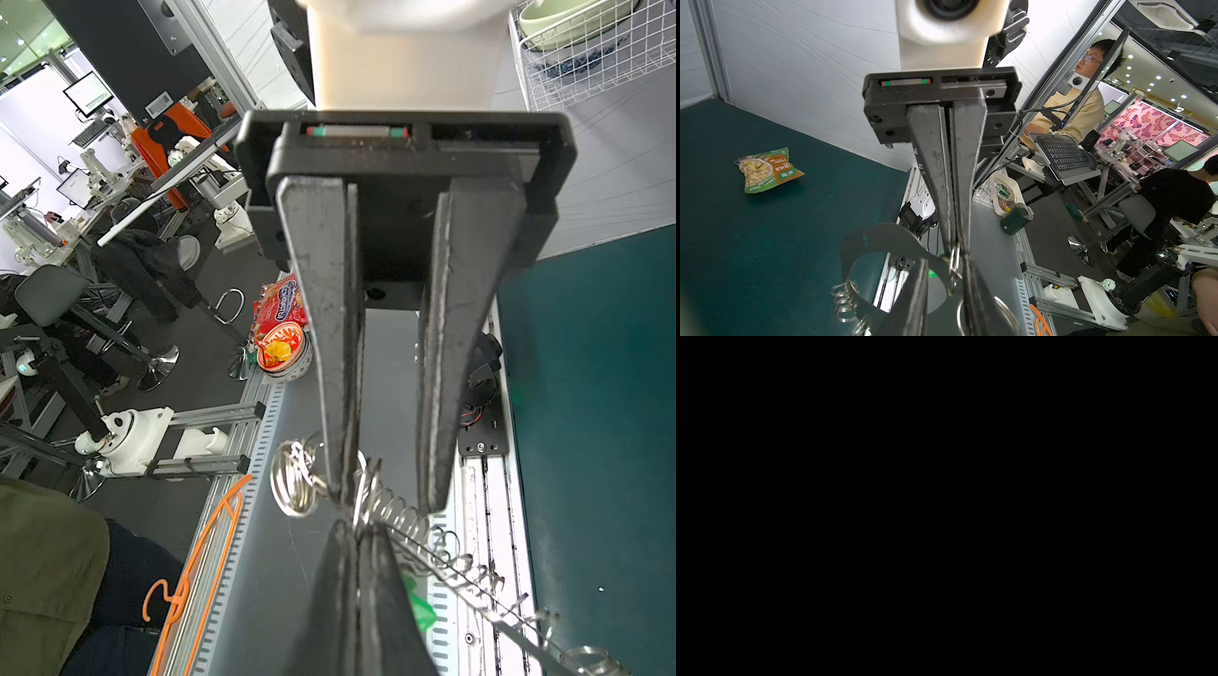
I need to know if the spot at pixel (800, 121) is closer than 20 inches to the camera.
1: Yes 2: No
2
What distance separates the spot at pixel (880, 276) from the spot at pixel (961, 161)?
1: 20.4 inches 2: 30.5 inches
1
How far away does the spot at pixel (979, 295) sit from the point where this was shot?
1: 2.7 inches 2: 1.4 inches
1
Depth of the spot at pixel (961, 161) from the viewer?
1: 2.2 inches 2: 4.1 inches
2
